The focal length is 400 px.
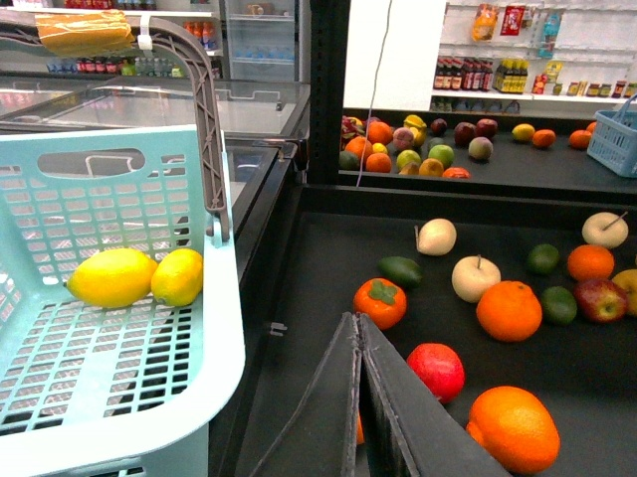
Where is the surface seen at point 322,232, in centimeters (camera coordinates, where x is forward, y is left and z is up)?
(91.3, -1.2, 2.4)

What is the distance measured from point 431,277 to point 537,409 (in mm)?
348

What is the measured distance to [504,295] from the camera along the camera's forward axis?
63.1 centimetres

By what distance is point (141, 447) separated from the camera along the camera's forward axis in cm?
13.3

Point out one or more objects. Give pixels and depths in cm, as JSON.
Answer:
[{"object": "basket", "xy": [214, 328], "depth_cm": 18.3}]

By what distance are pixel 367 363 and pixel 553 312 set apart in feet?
2.345

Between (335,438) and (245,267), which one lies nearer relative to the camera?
(335,438)

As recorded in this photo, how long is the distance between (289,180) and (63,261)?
0.503m

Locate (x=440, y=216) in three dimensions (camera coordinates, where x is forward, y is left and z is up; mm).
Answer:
(960, -297, 64)

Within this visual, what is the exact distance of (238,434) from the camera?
0.454 m

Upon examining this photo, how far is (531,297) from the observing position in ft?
2.061

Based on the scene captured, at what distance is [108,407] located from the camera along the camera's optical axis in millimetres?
342

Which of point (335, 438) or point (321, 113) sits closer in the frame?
point (335, 438)

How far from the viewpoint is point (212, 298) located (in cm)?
20.2

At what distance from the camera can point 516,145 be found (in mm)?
1503

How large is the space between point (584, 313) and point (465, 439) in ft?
2.515

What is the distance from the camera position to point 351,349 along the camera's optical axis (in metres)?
0.083

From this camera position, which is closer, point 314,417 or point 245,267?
point 314,417
